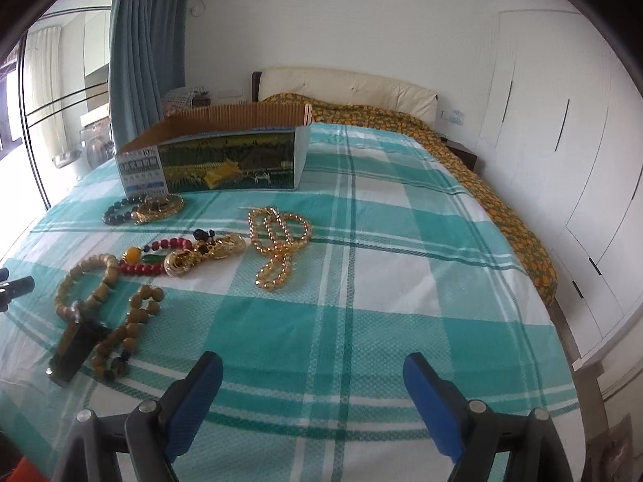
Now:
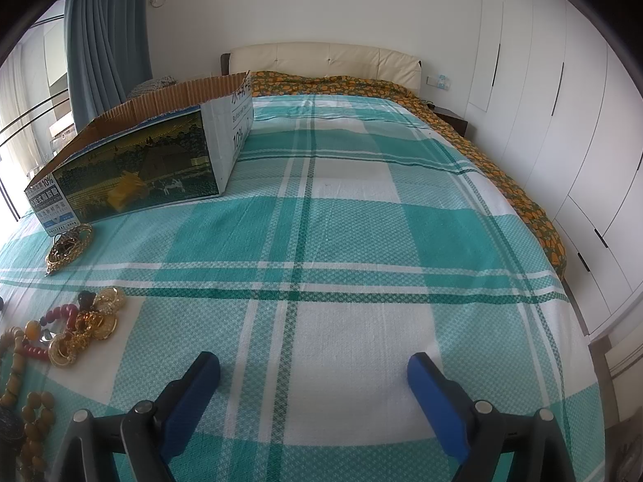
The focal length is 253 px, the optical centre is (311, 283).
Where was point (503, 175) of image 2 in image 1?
[503, 207]
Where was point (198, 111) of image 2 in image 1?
[294, 131]
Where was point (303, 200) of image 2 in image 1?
[351, 200]
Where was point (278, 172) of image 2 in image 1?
[332, 181]
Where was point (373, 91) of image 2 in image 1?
[391, 122]
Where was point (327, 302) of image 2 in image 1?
[370, 248]
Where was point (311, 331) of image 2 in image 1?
[363, 260]
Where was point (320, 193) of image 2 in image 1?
[361, 197]
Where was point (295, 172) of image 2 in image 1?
[343, 183]
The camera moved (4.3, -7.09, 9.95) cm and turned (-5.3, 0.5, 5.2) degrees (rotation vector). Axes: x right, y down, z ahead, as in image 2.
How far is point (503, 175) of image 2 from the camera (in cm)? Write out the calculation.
Same point in image 1: (503, 207)
Lens distortion: too large to triangulate
Estimated depth ~ 87.1 cm
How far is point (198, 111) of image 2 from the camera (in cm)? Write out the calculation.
Same point in image 1: (294, 131)
Lens distortion: too large to triangulate
Estimated depth ~ 13.9 cm
